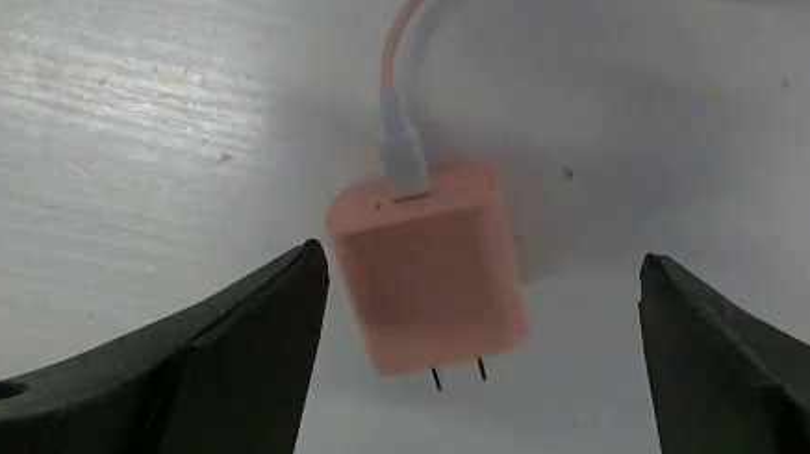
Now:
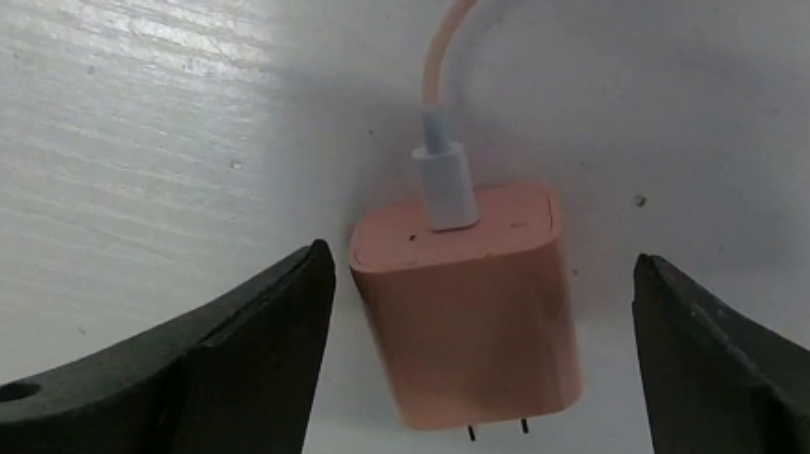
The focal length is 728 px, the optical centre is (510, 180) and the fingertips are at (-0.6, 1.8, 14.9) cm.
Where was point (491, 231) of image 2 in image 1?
[443, 196]
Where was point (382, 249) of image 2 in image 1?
[352, 216]
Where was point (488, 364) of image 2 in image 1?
[445, 305]
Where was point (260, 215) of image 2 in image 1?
[249, 203]
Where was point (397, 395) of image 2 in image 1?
[368, 339]
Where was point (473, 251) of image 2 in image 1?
[429, 210]
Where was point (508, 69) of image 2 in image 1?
[450, 66]
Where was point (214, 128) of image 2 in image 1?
[206, 127]
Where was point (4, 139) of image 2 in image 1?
[26, 145]
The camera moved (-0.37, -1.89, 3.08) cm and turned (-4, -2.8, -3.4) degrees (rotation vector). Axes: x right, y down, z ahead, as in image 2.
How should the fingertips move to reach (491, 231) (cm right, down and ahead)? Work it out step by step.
Same point in image 1: (443, 196)
Lens distortion: small
Corrected for the turn = (443, 196) rotated by (4, 2.8, 3.4) degrees = (479, 142)
Disparity in y = 142 - 231 = -89 px
Pixels from centre = 142 - 180 = -38 px
Depth = (focal length * move down - pixels from centre * move ahead) / disparity = (728 * (-1.89) - (-38) * 3.08) / (-89) = (-1375.92 - (-117.04)) / (-89) = -1258.88 / (-89) = 14.1 cm
Right of the camera = (x - centre x) * depth / focal length = (491 - 510) * 14.1 / 728 = -0.4 cm
Down from the camera = (y - centre y) * depth / focal length = (231 - 180) * 14.1 / 728 = 1.0 cm
From the fingertips = (right, down, depth) - fingertips = (-0.4, 1.0, 14.1) - (-0.6, 1.8, 14.9) = (0.2, -0.8, -0.8) cm
If I closed now, would that point be between the fingertips? maybe
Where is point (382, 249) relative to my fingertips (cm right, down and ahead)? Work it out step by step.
Same point in image 1: (352, 216)
Lens distortion: small
Corrected for the turn = (352, 216) rotated by (4, 2.8, 3.4) degrees = (389, 157)
Disparity in y = 157 - 249 = -92 px
Pixels from centre = 157 - 180 = -23 px
Depth = (focal length * move down - pixels from centre * move ahead) / disparity = (728 * (-1.89) - (-23) * 3.08) / (-92) = (-1375.92 - (-70.84)) / (-92) = -1305.08 / (-92) = 14.2 cm
Right of the camera = (x - centre x) * depth / focal length = (382 - 510) * 14.2 / 728 = -2.5 cm
Down from the camera = (y - centre y) * depth / focal length = (249 - 180) * 14.2 / 728 = 1.3 cm
From the fingertips = (right, down, depth) - fingertips = (-2.5, 1.3, 14.2) - (-0.6, 1.8, 14.9) = (-1.9, -0.5, -0.7) cm
If I closed now, would that point be between the fingertips? yes
